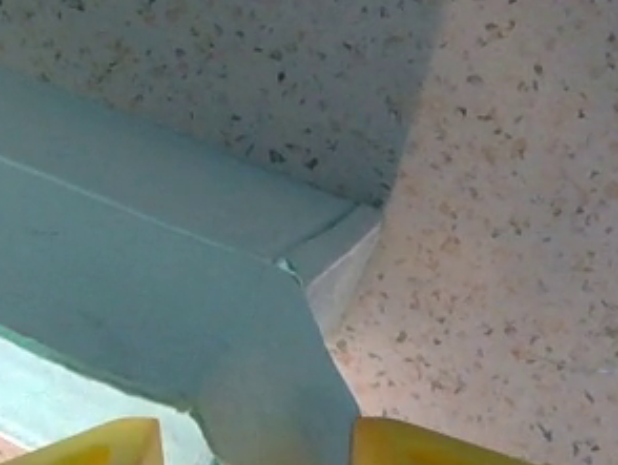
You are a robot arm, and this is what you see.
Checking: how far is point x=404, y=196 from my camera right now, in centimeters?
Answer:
21.3 centimeters
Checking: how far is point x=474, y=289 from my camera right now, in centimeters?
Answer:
21.4 centimeters
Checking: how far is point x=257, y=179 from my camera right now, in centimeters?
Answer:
20.1 centimeters
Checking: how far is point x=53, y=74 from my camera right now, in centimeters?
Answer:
22.6 centimeters
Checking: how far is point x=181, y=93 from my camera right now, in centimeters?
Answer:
22.0 centimeters
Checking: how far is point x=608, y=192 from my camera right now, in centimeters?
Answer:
20.4 centimeters
